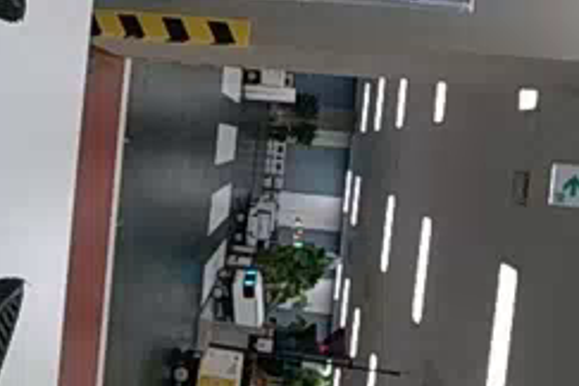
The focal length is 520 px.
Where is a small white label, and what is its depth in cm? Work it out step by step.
Location: (575, 191)
Edges: (572, 205), (577, 165)
Span in pixels = √((577 - 572)² + (205 - 165)²) = 40 px
Real span ≈ 21.7 cm
Depth = focal length × real span / span in pixels = 520 × 21.7 / 40 = 282.1 cm
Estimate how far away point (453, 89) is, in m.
5.667
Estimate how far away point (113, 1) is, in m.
2.102
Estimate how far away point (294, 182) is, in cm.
1244.1
